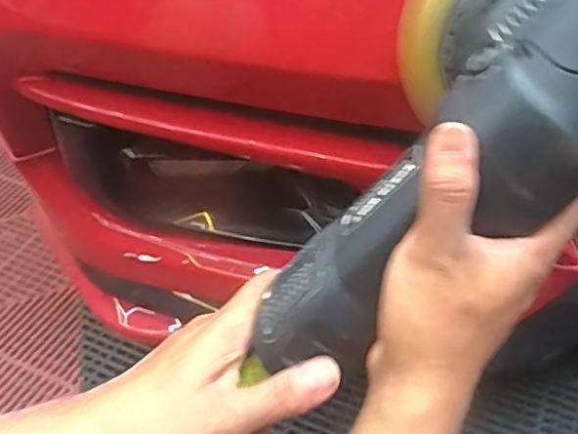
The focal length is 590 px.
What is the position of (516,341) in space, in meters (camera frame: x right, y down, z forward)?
(0.229, 0.126, 0.572)

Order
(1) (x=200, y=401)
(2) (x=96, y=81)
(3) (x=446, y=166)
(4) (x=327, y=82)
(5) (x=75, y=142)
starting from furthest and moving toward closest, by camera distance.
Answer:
(5) (x=75, y=142), (2) (x=96, y=81), (4) (x=327, y=82), (1) (x=200, y=401), (3) (x=446, y=166)

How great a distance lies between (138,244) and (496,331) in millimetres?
414

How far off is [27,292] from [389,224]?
2.719 feet

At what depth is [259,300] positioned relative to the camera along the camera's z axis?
1.133ft

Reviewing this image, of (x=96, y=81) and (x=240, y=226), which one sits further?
(x=240, y=226)

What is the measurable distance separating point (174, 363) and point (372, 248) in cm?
12.1

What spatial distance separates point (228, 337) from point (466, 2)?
23.2 centimetres

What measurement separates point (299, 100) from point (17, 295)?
715mm

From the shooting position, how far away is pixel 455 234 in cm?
26.4

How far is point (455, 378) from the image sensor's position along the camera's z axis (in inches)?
10.84

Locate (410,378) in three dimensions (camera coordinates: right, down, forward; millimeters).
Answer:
(58, 76, 275)

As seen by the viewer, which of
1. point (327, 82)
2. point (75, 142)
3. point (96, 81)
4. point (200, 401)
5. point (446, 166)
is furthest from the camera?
point (75, 142)

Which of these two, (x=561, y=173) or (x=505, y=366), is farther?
(x=505, y=366)

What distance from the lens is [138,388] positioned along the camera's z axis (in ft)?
1.04

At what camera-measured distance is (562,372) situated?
0.73 metres

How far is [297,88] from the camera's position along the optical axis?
430 millimetres

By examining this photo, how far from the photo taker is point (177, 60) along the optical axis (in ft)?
1.43

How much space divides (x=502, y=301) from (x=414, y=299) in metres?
0.04

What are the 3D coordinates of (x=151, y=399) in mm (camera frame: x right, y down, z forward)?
(-67, 91, 311)

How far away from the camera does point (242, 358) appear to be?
33.9 cm

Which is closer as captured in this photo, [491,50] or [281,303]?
[491,50]

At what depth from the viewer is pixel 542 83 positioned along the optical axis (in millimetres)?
261
